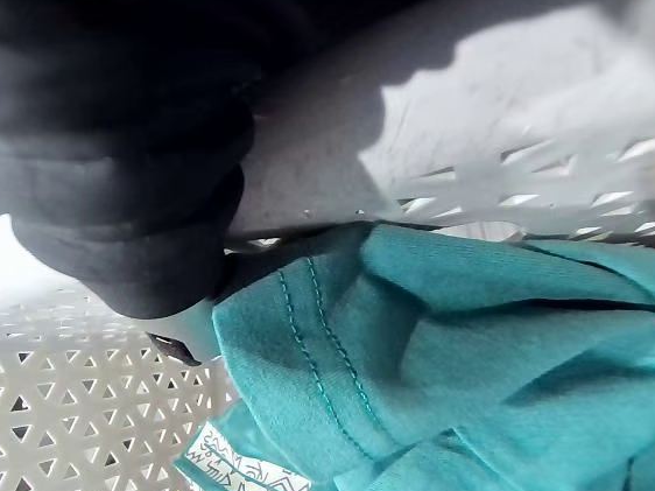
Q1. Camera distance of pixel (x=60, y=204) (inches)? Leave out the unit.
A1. 1.8

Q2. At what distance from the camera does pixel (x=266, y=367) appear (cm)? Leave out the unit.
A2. 7.3

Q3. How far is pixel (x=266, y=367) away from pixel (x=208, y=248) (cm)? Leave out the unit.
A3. 2.8

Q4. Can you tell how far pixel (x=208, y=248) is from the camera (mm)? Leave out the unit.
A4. 66

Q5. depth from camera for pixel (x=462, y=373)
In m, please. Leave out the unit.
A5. 0.075

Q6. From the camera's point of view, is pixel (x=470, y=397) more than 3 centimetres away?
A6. yes

